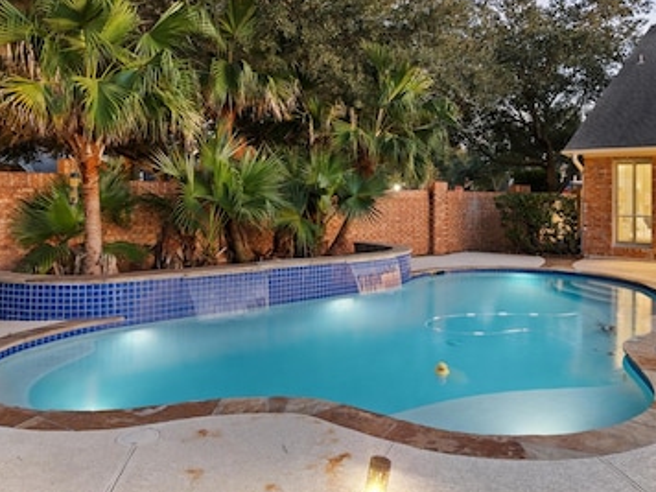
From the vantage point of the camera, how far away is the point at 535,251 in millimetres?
16616

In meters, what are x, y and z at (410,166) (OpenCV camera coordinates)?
(1.63, -1.58, 11.94)

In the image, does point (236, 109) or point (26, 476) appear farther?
point (236, 109)

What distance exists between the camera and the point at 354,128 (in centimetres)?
1172

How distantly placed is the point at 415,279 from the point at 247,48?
233 inches

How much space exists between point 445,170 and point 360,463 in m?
23.5

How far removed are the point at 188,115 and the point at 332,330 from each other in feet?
12.5

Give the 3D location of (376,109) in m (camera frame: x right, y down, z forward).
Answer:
(0.97, -2.69, 11.87)

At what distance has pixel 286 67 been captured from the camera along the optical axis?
11.0 metres

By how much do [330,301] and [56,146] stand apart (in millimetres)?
15508

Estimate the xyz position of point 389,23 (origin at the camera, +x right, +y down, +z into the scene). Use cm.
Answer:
(130, -468, 1253)

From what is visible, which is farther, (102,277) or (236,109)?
(236,109)

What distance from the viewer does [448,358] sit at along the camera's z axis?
7.81 meters

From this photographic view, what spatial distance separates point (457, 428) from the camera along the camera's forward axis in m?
5.51

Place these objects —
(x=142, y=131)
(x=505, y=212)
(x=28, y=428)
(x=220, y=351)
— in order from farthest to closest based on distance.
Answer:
(x=505, y=212) → (x=142, y=131) → (x=220, y=351) → (x=28, y=428)

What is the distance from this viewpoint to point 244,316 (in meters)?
9.87

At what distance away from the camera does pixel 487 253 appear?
1711 cm

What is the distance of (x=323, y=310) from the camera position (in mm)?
10432

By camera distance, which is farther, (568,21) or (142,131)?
(568,21)

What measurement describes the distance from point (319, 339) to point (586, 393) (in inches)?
146

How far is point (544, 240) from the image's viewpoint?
16.5m

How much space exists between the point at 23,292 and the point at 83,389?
2604 millimetres

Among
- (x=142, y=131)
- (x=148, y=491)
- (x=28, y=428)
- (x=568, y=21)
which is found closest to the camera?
(x=148, y=491)
